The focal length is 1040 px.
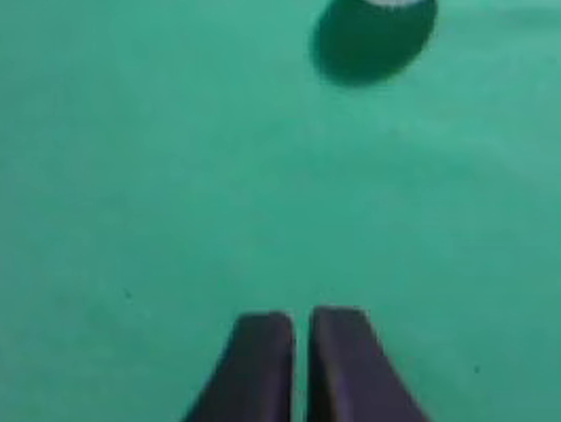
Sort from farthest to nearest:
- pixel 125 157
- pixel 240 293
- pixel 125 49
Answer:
pixel 125 49 → pixel 125 157 → pixel 240 293

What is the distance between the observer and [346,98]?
1.143 ft

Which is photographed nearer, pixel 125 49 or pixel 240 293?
pixel 240 293

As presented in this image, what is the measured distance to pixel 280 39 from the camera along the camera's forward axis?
36.8 centimetres

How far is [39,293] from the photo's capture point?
0.323 metres

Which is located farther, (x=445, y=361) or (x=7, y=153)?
(x=7, y=153)

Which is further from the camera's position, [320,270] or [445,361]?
[320,270]

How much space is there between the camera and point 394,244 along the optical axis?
31.3 cm

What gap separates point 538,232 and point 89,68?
169 mm

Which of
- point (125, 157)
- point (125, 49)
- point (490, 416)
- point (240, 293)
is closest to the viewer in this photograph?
point (490, 416)

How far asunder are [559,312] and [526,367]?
0.019 m

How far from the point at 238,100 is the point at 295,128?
0.081 ft

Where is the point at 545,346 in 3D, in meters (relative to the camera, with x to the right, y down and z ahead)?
(0.072, 0.037, 0.289)

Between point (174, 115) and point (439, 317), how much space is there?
0.118 meters

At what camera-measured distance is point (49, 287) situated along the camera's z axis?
0.324 metres

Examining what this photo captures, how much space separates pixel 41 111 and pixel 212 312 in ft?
0.351

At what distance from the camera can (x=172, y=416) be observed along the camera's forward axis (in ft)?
0.965

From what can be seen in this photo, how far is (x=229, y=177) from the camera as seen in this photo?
0.338 meters

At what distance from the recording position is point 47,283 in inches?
12.81

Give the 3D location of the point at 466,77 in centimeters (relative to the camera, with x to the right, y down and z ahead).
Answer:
(6.2, -4.5, 34.5)

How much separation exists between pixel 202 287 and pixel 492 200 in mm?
92

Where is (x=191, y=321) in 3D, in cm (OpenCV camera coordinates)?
(-2.6, 3.2, 31.0)

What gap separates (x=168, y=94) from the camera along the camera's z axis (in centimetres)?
36.2
